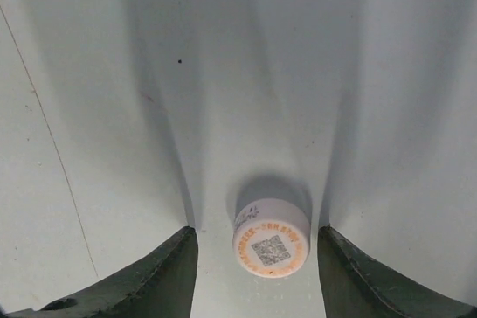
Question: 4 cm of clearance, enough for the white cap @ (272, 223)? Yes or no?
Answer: yes

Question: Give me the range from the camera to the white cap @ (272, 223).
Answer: 137 mm

